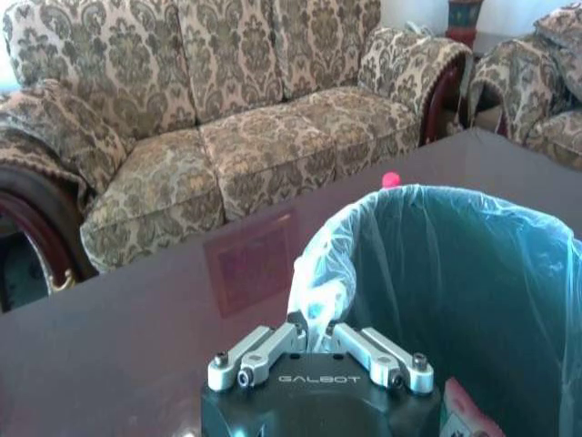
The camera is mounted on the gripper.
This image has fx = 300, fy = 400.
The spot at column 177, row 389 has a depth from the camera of 0.56 m.
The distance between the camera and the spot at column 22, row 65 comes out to 1.33 m.
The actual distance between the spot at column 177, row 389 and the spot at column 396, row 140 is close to 1.34 m.
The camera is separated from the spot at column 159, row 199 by 1.18 m.
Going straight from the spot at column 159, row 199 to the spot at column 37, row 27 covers 0.86 m.
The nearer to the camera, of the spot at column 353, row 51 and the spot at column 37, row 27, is the spot at column 37, row 27.
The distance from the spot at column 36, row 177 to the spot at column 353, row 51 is 1.71 m.
